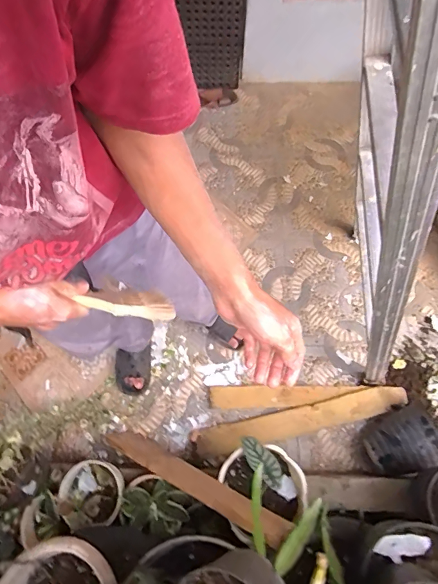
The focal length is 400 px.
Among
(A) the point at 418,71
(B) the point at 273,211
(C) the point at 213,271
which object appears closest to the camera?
(A) the point at 418,71

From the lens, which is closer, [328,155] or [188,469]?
[188,469]

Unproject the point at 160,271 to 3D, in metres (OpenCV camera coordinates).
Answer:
(-0.111, -0.042, 0.744)

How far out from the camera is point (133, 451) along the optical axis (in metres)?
1.159

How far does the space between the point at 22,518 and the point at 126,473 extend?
0.269 metres

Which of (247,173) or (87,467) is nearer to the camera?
(87,467)

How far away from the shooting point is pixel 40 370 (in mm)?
1365

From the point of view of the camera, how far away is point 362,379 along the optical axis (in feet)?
4.492

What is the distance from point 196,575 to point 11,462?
60.8 cm

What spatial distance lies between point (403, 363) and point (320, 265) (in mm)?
411

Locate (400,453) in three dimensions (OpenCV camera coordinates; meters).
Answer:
(0.489, 0.427, 1.182)

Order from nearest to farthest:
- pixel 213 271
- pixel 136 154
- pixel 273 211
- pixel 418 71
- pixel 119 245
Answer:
pixel 418 71
pixel 136 154
pixel 213 271
pixel 119 245
pixel 273 211

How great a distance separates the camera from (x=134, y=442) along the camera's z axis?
118.5cm

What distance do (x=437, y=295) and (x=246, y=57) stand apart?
1284 millimetres

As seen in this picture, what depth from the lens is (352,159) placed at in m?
1.602

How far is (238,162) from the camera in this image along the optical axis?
5.309 feet

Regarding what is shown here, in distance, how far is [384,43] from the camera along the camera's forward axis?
2.321 ft

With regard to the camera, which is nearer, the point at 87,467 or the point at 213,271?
the point at 213,271

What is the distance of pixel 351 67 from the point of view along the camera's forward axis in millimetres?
1586

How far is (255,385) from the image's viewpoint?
133.8cm

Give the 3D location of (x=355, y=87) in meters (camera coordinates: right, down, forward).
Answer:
(0.561, -0.842, 1.576)

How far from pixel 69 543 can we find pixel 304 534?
0.445 metres

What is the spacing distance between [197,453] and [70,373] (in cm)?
49.5
